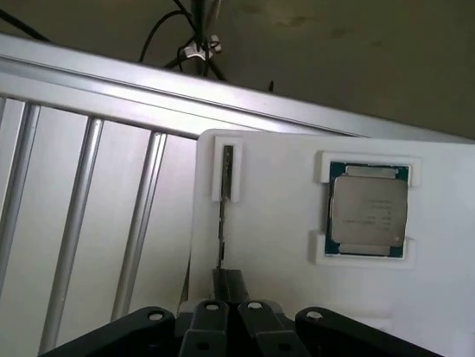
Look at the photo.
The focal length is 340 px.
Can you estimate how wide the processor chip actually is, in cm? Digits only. 4.3
